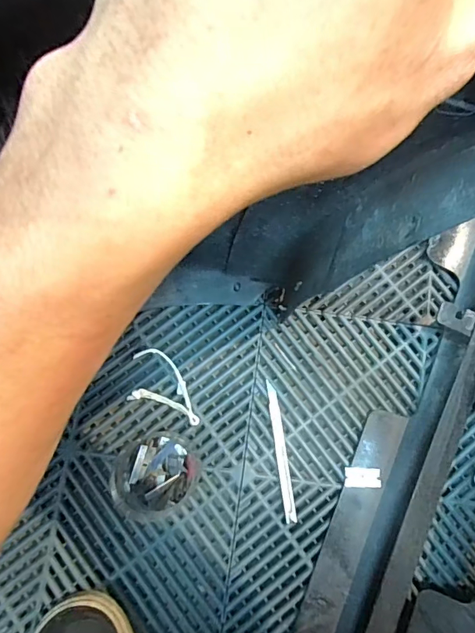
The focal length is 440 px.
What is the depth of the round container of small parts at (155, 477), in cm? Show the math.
Edges: (110, 477), (200, 477)
Actual span ~ 9.7 cm
Span in the image = 200 - 110 = 90 px
Distance = focal length * actual span / span in the image = 440 * 9.7 / 90 = 47.4 cm
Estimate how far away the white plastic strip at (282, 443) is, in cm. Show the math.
Edges: (270, 381), (292, 525)
Actual span ~ 16.7 cm
Span in the image = sqrt((292 - 270)**2 + (525 - 381)**2) = 146 px
Distance = focal length * actual span / span in the image = 440 * 16.7 / 146 = 50.3 cm
